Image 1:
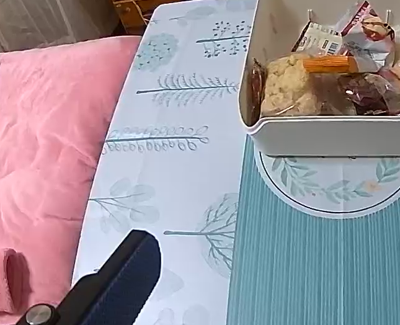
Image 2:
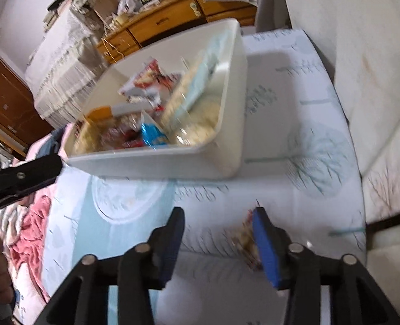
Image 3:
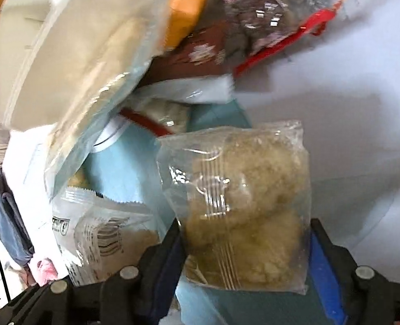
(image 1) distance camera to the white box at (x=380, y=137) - 373mm
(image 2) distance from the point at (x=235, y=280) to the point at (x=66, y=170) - 509mm
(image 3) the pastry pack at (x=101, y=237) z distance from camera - 118mm
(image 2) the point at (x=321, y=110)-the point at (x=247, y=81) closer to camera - the point at (x=321, y=110)
